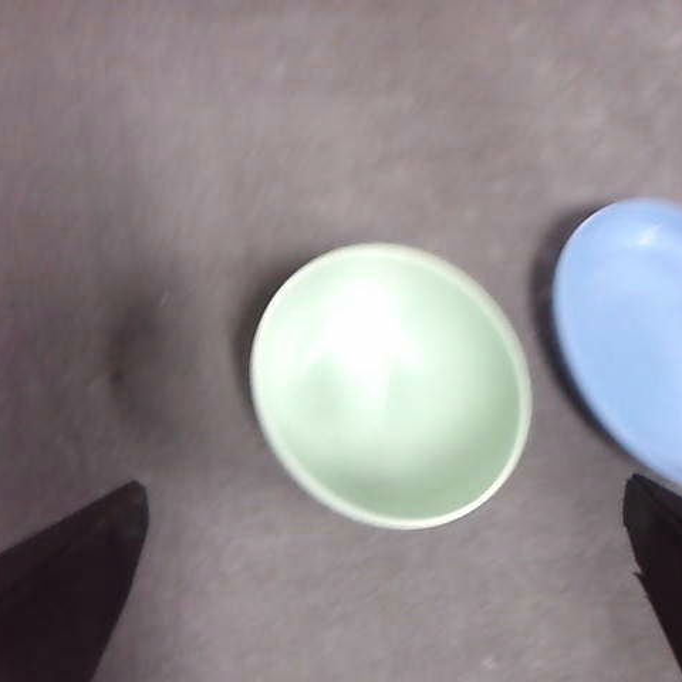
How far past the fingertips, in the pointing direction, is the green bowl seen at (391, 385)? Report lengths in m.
0.216 m.

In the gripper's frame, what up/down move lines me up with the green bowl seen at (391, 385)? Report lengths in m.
Down: 0.075 m.

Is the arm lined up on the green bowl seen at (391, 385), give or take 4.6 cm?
No.

